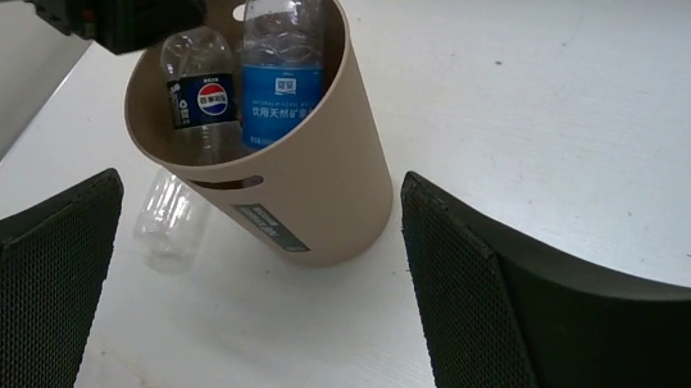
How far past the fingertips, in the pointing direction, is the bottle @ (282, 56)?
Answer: Roughly 198 millimeters.
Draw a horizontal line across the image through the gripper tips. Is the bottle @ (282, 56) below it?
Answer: No.
